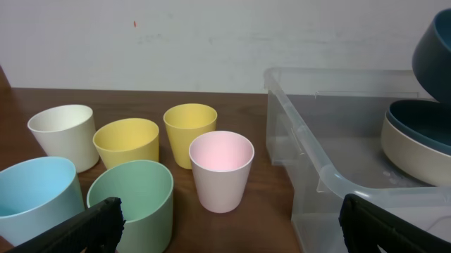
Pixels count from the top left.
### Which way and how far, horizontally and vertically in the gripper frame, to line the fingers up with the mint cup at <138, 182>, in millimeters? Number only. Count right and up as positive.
-97, -94

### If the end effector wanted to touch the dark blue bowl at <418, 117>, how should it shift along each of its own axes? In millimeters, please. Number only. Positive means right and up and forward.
+312, -75, +268

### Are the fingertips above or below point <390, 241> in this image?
Above

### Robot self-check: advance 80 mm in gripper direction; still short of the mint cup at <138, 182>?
Yes

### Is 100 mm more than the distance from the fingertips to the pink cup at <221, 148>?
No

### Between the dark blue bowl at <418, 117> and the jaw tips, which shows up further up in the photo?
The dark blue bowl at <418, 117>

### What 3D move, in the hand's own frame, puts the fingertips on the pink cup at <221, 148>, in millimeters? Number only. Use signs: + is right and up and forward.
-7, -87, +189

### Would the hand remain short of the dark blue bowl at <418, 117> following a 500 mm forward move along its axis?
No

